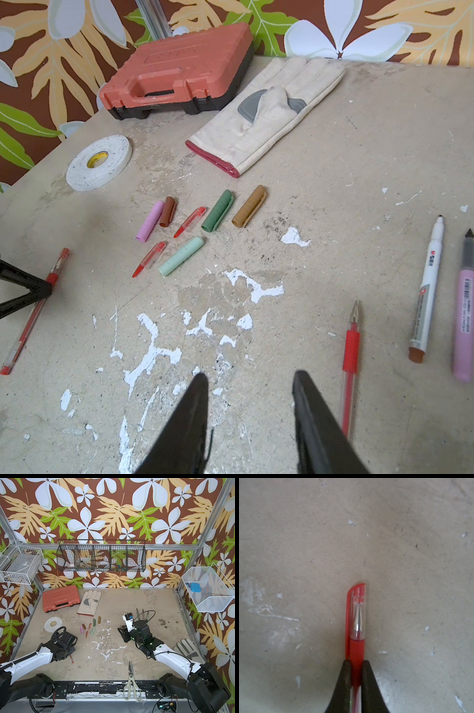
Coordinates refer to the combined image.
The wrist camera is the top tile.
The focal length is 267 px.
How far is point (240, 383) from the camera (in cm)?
22.6
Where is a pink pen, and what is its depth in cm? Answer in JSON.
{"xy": [464, 312], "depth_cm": 20.0}
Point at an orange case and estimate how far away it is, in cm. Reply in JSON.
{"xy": [177, 70], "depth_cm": 45.7}
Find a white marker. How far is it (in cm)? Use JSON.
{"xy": [426, 287], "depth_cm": 21.7}
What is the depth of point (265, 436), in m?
0.202
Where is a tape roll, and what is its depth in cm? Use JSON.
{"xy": [98, 162], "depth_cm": 46.5}
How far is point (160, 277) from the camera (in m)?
0.308
